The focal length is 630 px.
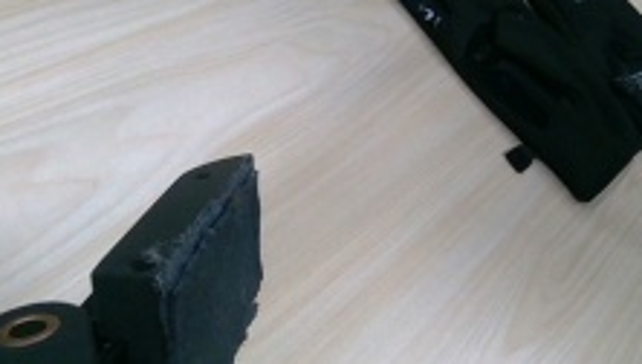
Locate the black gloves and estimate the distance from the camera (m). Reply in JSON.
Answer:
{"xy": [542, 47], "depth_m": 0.380}

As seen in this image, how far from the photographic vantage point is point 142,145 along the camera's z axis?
0.27 metres

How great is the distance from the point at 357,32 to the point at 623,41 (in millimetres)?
210

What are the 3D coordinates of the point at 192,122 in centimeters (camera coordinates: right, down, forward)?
(-5.5, -2.6, 28.2)

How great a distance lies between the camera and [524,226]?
0.33 meters

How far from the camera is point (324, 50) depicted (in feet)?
1.08

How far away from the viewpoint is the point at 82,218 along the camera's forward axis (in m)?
0.25

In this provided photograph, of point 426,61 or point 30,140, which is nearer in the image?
point 30,140

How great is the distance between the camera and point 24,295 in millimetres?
229

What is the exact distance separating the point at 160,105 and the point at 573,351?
0.23 meters

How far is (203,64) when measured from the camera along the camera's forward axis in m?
0.30

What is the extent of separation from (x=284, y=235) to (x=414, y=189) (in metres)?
0.07

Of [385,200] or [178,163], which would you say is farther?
[385,200]

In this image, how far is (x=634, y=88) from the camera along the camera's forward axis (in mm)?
400

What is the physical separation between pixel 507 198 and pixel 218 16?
0.18m

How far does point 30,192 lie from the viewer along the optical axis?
0.803ft

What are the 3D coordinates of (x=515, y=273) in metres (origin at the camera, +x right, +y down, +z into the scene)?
(0.099, 0.046, 0.309)
